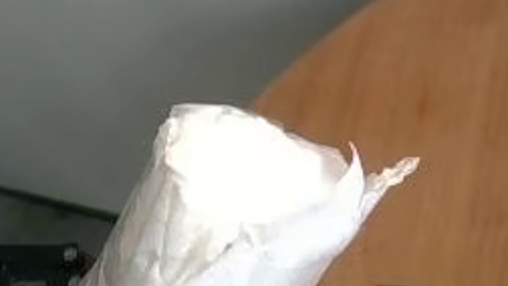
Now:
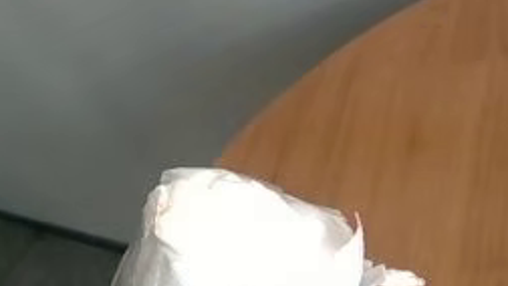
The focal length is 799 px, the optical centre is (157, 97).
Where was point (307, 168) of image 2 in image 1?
[320, 133]
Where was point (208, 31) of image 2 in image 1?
[223, 5]
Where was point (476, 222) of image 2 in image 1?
[486, 179]
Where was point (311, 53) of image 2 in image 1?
[325, 24]
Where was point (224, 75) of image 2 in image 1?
[240, 49]
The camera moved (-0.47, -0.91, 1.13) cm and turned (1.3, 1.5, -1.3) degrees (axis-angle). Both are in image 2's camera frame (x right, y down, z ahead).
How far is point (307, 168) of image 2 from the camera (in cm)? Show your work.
In image 1: (320, 133)
Lens distortion: small
Corrected for the turn = (320, 133) rotated by (-1.3, -1.5, 1.3) degrees = (297, 154)
Parallax in y = 154 - 168 = -14 px
Pixels from centre = 154 - 97 = 57 px
Depth = (focal length · move down - pixels from centre · move ahead) / parallax = (799 · (-0.91) - 57 · 1.13) / (-14) = (-727.09 - 64.41) / (-14) = -791.5 / (-14) = 56.5 cm
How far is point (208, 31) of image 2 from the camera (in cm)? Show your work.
In image 1: (223, 5)
Lens distortion: small
Corrected for the turn = (223, 5) rotated by (-1.3, -1.5, 1.3) degrees = (204, 25)
Parallax in y = 25 - 31 = -6 px, too small to triangulate
Depth by eye ≈ 96.5 cm
